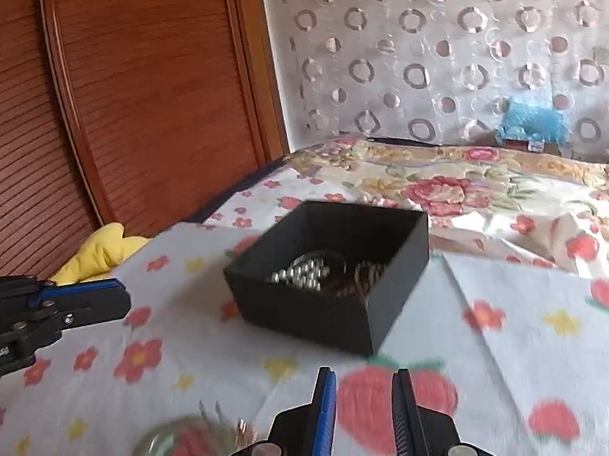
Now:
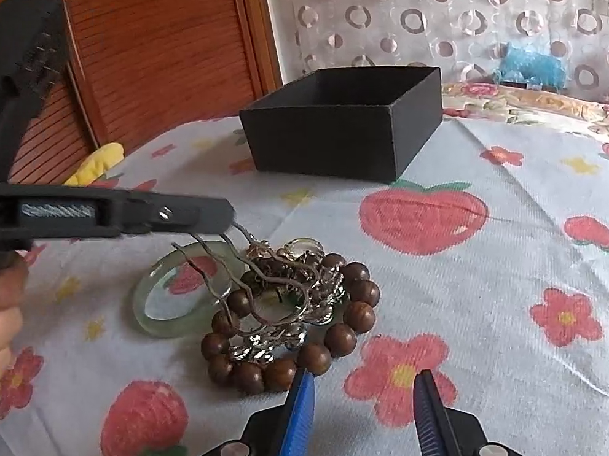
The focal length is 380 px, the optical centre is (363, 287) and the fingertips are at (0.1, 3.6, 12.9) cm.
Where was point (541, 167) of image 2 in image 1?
[521, 331]
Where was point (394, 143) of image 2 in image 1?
[370, 330]
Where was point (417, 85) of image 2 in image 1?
[397, 254]
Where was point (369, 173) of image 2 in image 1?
[348, 349]
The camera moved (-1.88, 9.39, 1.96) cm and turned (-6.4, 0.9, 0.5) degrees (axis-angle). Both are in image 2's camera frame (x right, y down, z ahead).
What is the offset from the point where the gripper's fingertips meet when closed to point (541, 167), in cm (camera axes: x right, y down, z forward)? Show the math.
Same point in image 1: (521, 331)
Lens distortion: too large to triangulate
Estimated depth ≈ 25.8 cm
Right of the camera ≈ 13.7 cm
Down from the camera ≈ -9.2 cm
From the fingertips = (right, down, depth) − fingertips = (13.7, -9.2, 25.8) − (0.1, 3.6, 12.9) = (13.6, -12.8, 12.9) cm
Would closing now pinch that exact spot? no
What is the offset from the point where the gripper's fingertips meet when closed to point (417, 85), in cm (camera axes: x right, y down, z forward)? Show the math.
Same point in image 1: (397, 254)
Lens distortion: too large to triangulate
Estimated depth ≈ 24.9 cm
Right of the camera ≈ 4.0 cm
Down from the camera ≈ -14.9 cm
From the fingertips = (right, down, depth) − fingertips = (4.0, -14.9, 24.9) − (0.1, 3.6, 12.9) = (3.9, -18.5, 12.0) cm
Would closing now pinch that exact spot? no
